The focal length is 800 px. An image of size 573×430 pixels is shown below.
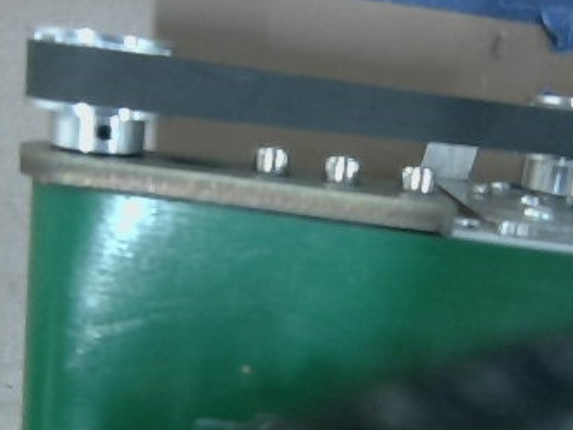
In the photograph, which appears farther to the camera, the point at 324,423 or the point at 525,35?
the point at 525,35

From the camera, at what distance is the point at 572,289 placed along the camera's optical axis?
14.9cm

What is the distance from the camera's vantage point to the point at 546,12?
0.21m

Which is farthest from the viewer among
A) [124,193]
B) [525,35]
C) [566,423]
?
[525,35]

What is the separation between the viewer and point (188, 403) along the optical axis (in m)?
0.15

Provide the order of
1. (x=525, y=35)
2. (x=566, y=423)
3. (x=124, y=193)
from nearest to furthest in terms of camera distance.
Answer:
(x=566, y=423) < (x=124, y=193) < (x=525, y=35)

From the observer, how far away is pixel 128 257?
14.9 centimetres

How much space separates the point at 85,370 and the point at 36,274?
0.067 feet

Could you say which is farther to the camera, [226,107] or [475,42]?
[475,42]

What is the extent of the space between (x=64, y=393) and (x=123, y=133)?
52mm

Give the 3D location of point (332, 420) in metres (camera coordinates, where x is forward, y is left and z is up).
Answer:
(0.122, -0.007, -0.032)

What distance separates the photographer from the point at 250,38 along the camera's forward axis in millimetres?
211

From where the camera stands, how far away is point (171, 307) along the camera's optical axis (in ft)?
0.49

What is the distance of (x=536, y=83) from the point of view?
0.697ft

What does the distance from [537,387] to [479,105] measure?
6.5 cm

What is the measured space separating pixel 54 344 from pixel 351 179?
6.5 cm

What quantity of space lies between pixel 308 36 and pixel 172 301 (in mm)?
91

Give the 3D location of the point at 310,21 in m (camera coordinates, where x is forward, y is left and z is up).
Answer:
(0.210, -0.006, 0.050)

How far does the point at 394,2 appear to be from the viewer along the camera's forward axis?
8.23 inches

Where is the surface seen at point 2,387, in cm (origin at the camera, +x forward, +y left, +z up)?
(22.9, 8.2, -5.0)

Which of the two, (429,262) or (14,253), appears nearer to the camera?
(429,262)

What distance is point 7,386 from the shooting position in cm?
22.9

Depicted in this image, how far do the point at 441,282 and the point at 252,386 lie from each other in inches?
1.63
